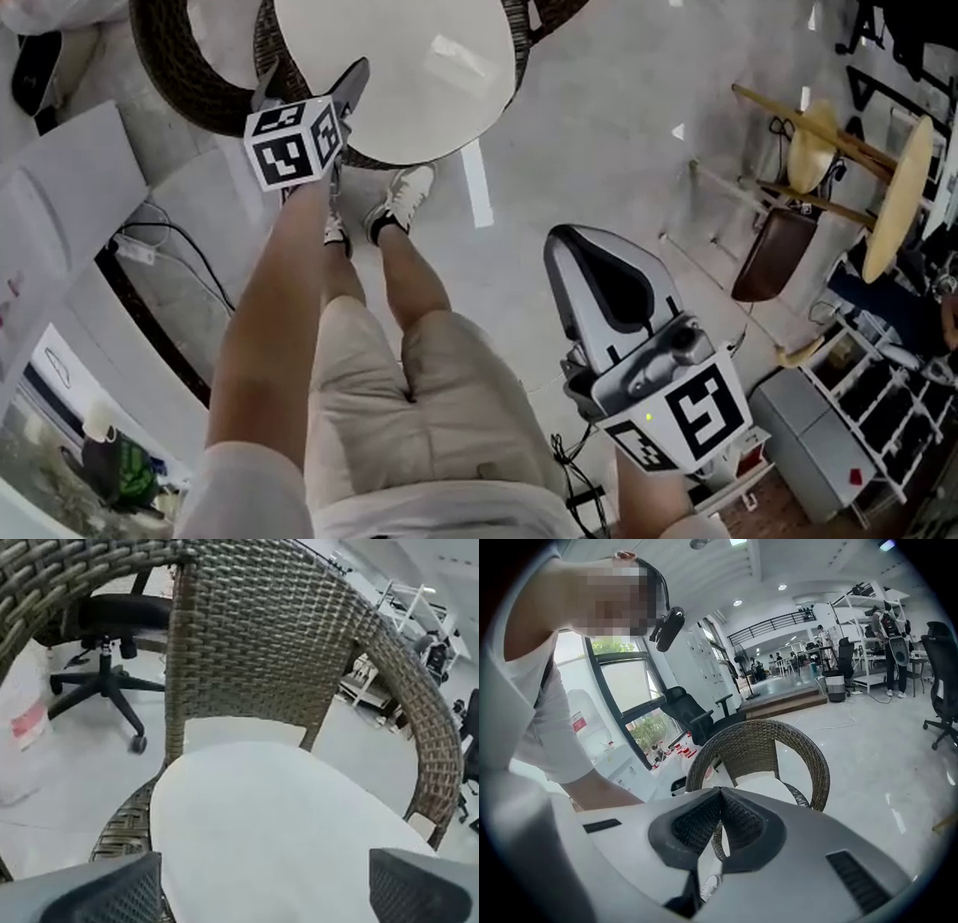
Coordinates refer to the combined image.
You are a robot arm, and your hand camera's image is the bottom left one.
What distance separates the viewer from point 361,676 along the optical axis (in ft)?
11.053

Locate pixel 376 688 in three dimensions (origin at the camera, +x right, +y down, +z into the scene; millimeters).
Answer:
(2673, -919, 3387)

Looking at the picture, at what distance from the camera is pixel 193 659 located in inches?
8.94

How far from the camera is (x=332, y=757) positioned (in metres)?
1.222

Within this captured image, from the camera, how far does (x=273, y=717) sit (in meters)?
0.312

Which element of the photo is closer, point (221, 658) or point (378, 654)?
point (221, 658)

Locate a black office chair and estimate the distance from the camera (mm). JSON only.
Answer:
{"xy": [105, 666], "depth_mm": 797}

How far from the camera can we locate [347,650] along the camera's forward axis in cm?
29.0

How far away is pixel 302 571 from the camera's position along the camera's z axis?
0.238m

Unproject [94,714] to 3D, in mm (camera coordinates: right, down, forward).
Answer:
(-675, -86, 855)

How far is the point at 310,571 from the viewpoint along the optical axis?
24.3 cm

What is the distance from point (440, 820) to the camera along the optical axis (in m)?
0.189

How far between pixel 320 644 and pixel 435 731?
240mm

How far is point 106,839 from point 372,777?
4.798 ft

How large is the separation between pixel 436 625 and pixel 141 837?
4.085 meters

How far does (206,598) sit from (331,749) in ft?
4.359

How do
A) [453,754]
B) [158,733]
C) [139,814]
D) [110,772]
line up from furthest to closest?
[158,733], [110,772], [453,754], [139,814]

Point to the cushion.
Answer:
(259, 861)

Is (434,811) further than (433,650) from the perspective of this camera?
No
